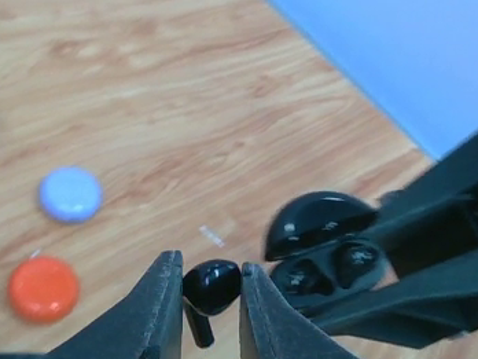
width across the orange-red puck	4.7 centimeters
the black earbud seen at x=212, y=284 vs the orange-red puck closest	The black earbud
